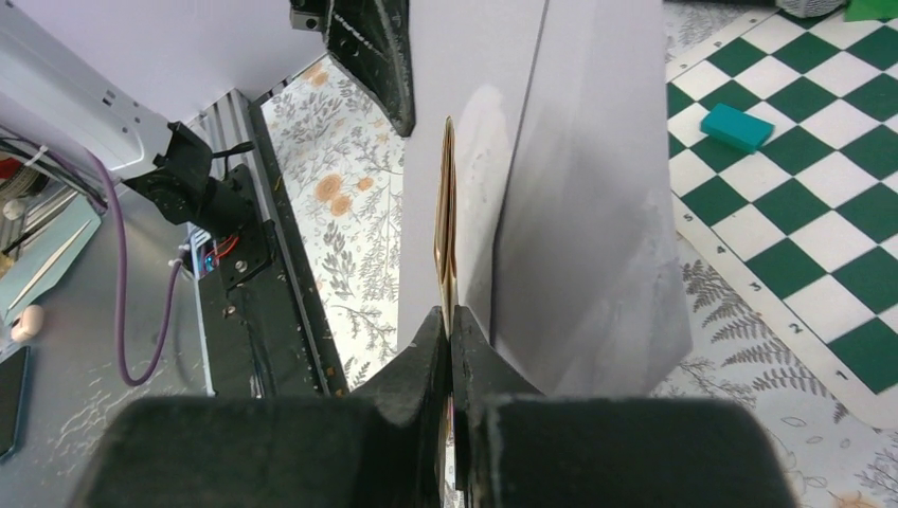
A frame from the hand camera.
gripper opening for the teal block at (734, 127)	0.029 meters
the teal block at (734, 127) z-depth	0.379 meters
